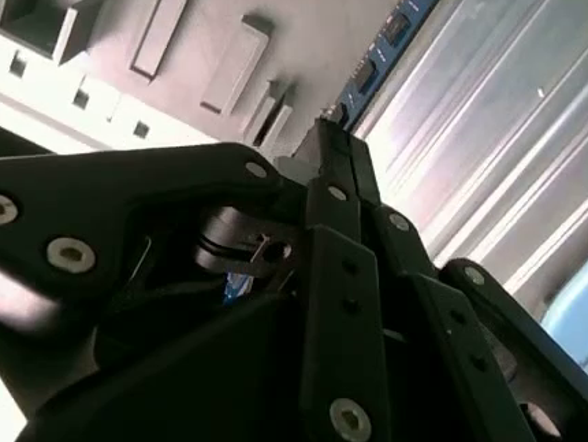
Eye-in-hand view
Input: Which sits closer to the camera, pixel (207, 195) or pixel (323, 351), in this frame?
Output: pixel (323, 351)
Input: camera to pixel (323, 314) longer than camera to pixel (561, 19)? Return a boolean.
Output: false
Input: Which sits further from the lens, pixel (84, 242) or pixel (37, 85)?
Output: pixel (37, 85)
Input: How far back from the lens is pixel (579, 48)? In millimetres, please.
Output: 305 mm
